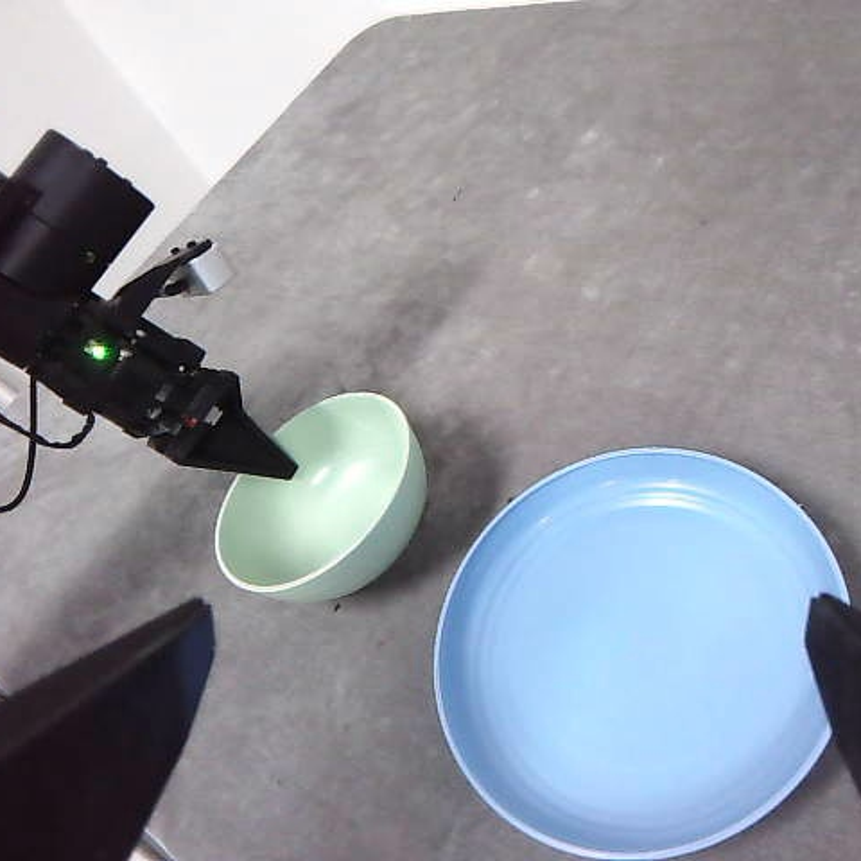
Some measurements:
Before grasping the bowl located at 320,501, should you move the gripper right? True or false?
False
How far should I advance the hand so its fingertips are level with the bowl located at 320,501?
14.3 inches
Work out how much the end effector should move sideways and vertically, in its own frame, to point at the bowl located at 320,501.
Left 4.8 inches, down 6.3 inches
